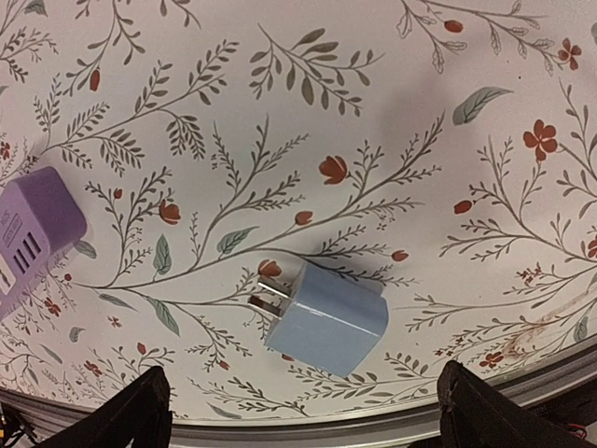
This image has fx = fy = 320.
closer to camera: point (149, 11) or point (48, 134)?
point (149, 11)
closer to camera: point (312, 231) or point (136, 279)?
point (312, 231)
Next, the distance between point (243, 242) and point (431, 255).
roughly 88 millimetres
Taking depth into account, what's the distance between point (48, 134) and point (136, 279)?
roughly 101 millimetres
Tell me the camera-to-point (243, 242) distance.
roughly 147 millimetres
